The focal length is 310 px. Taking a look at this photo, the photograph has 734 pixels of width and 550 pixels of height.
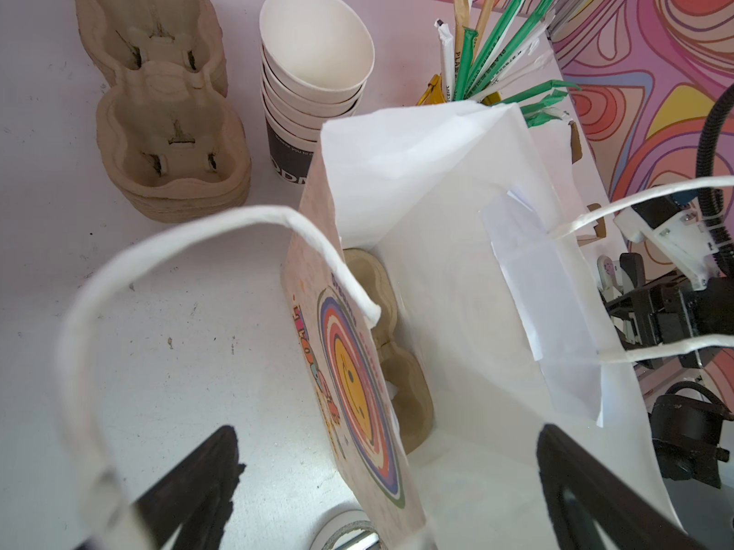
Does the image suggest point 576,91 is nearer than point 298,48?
No

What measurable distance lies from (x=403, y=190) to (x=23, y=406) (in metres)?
0.35

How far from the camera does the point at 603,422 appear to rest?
155 mm

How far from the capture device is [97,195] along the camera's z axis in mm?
325

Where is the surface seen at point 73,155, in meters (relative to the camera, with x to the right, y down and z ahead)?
(-0.292, -0.112, 0.325)

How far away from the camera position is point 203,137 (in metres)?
0.32

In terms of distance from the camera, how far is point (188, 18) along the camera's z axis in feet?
1.05

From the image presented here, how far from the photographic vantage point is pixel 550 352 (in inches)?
7.13

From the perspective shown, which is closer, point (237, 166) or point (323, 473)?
point (237, 166)

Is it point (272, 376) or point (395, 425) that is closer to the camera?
point (395, 425)

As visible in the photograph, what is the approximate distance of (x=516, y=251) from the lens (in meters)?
0.18

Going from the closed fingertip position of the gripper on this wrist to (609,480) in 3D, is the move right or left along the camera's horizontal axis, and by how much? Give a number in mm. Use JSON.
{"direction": "right", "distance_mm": 50}

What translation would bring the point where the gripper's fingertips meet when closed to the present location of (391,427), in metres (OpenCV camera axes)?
(0.004, 0.007, 0.027)

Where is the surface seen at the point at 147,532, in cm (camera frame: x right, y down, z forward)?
(-4.3, 4.8, 6.4)

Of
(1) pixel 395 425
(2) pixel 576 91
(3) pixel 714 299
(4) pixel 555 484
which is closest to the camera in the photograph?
(4) pixel 555 484

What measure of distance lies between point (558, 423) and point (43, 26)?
0.59 m

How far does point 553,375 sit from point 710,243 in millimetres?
207

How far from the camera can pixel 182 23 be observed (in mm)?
322

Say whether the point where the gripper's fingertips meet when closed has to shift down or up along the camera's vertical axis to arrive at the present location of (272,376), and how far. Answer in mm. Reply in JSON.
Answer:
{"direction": "down", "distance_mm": 53}

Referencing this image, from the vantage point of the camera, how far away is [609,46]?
0.62 m

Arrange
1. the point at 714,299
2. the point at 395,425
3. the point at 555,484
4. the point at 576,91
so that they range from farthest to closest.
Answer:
the point at 576,91 > the point at 714,299 > the point at 395,425 > the point at 555,484

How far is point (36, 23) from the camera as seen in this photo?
341mm

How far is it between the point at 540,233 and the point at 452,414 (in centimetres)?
21.2

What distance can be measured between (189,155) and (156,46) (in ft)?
0.38

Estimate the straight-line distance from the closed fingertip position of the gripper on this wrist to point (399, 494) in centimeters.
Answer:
6.8

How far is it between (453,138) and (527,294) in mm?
99

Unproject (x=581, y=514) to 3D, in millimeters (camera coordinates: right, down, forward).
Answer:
(55, 58, 77)
